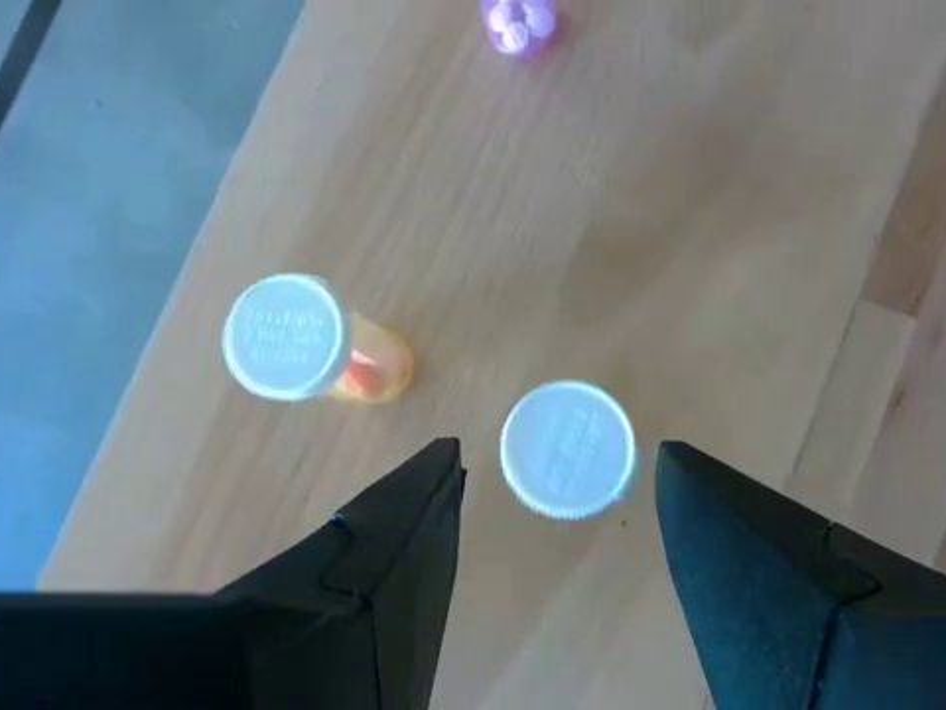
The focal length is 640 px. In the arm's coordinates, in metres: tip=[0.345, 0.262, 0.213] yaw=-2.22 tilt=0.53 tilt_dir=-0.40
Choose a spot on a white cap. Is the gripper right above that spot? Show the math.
White cap: at (568, 436)
Spot straight below the gripper: (575, 471)
Offset right in the picture ≈ -0.001 m
Offset up in the picture ≈ 0.007 m
Picture right, in the arm's axes = (cos(yaw), sin(yaw)) = (cos(-2.22), sin(-2.22)) = (-0.605, -0.797)
Picture up, in the arm's axes = (-sin(yaw), cos(yaw)) = (0.797, -0.605)
Move = offset right * picture right + offset up * picture up = -0.001 * (-0.605, -0.797) + 0.007 * (0.797, -0.605) = (0.006, -0.003) m
New position = tip + move = (0.345, 0.262) + (0.006, -0.003) = (0.351, 0.259) m
Length of the move = sqrt(0.006^2 + (-0.003)^2) = 0.007 m
Lined up (within 0.02 m)? 0.007 < 0.02, so yes
